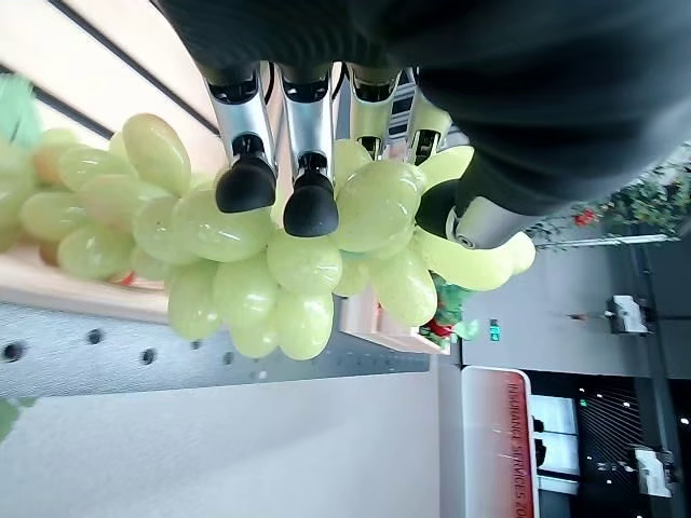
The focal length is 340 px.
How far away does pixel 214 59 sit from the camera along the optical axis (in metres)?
0.078

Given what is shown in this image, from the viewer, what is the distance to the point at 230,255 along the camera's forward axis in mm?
116

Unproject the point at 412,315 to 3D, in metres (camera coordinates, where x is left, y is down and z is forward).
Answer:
(-0.025, 0.015, 0.138)

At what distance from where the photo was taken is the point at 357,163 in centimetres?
13.5

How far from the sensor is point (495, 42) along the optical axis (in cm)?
4.6

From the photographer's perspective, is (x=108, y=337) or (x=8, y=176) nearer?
(x=8, y=176)

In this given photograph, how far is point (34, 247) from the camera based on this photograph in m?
0.170

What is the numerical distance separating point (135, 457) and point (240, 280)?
87.7 cm

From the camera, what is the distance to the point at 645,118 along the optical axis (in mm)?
48

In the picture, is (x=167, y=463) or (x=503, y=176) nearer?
(x=503, y=176)

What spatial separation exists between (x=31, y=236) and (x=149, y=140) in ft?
0.268

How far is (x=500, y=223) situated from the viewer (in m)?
0.085

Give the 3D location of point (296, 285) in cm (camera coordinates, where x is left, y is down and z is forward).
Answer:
(1.9, 0.2, 11.6)

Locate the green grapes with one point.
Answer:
(280, 260)

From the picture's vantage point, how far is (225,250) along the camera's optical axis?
11.5 cm

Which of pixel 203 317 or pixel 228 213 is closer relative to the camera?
pixel 228 213

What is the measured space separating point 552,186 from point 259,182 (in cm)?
7.5

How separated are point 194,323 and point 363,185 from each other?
8.3cm
